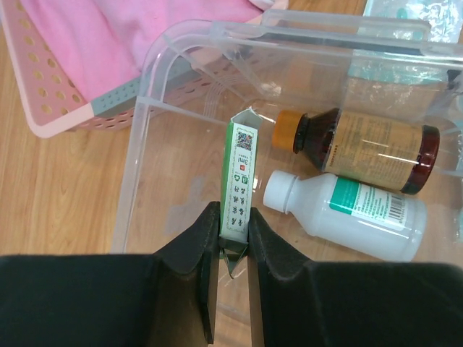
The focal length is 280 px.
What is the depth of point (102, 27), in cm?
22.1
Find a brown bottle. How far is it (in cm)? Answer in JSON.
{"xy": [389, 153], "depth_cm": 16.7}
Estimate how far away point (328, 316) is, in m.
0.031
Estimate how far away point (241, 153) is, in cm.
12.6
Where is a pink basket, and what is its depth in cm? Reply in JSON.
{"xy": [55, 106], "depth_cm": 23.5}
